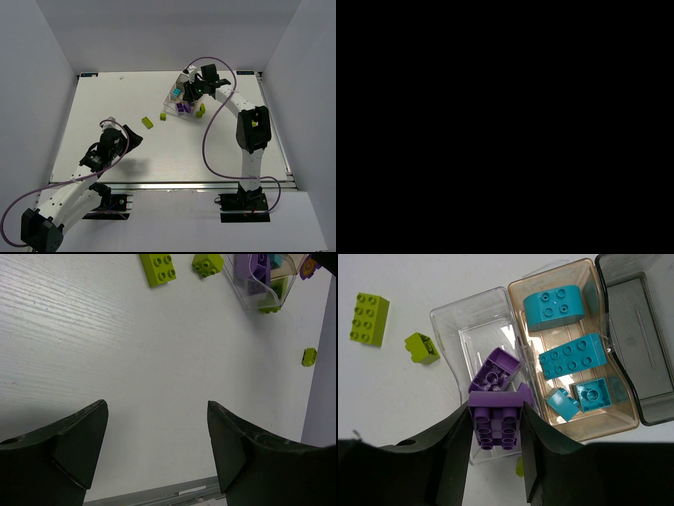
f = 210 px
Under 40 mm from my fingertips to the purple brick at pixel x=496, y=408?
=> yes
